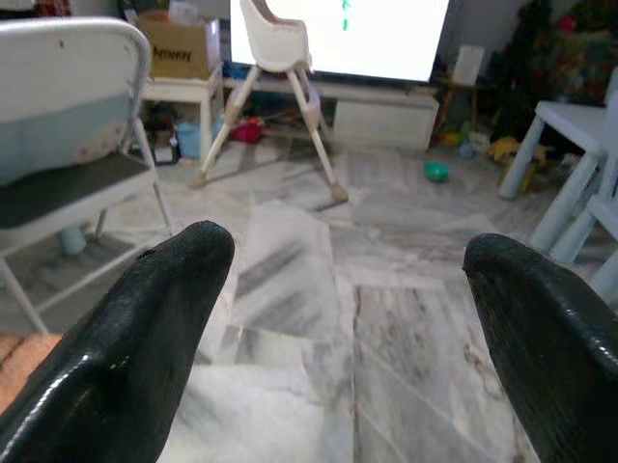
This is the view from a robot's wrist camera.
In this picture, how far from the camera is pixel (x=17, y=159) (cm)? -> roughly 81.3 centimeters
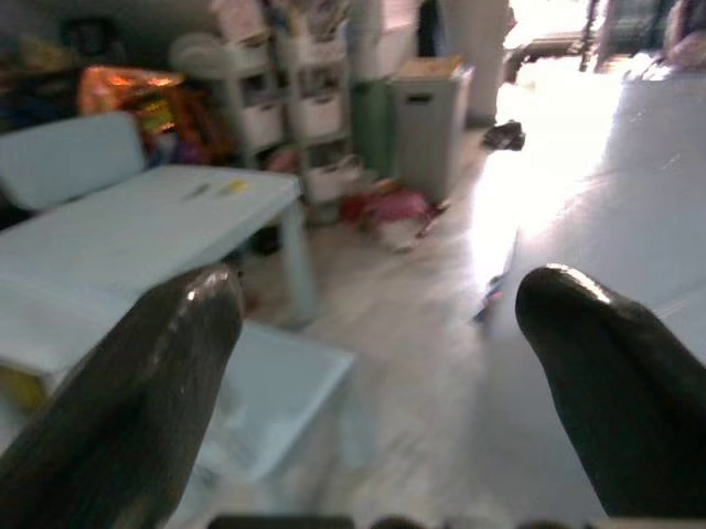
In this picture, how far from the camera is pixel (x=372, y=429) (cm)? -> roughly 101.0 centimeters
